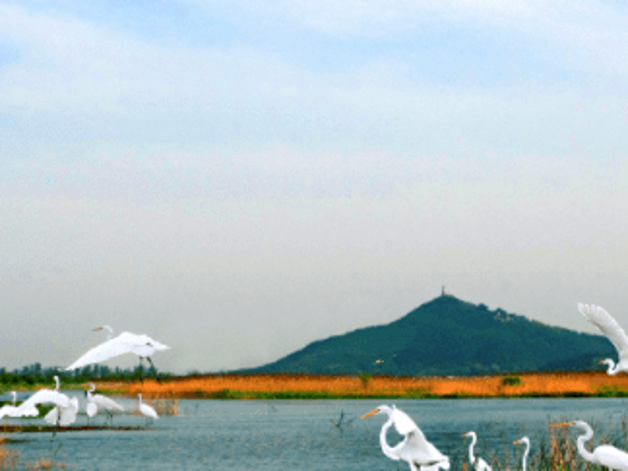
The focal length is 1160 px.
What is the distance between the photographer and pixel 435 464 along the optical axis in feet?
43.7

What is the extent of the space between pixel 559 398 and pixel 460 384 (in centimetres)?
584

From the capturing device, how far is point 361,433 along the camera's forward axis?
1075 inches

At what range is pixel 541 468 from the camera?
533 inches

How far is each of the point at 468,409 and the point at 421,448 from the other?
24.0m

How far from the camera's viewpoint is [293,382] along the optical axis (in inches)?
1973

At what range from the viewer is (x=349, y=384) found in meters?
49.1

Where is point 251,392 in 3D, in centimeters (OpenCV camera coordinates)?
(-255, 652, 4906)

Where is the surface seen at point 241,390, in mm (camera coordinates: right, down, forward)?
(-2925, 6378, 48654)

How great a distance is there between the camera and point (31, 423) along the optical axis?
102ft

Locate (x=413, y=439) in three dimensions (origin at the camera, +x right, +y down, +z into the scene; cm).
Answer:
(114, 231, 1325)

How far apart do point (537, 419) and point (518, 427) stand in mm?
3294

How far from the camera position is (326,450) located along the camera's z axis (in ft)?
72.3

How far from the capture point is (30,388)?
158ft

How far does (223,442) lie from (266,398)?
79.0ft

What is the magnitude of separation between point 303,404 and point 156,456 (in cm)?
2375

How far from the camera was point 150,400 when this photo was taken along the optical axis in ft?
139
